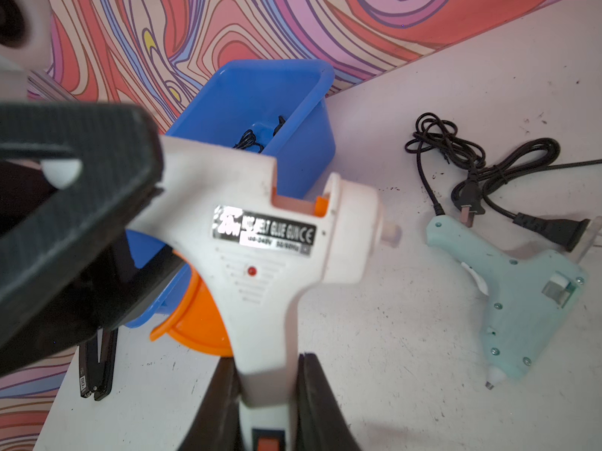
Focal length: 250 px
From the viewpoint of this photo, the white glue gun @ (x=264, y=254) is 6.9 centimeters away.
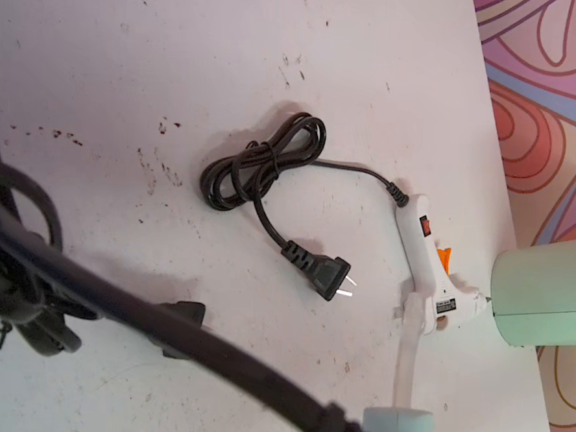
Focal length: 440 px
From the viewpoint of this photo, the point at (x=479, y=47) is 51.1 centimeters away.
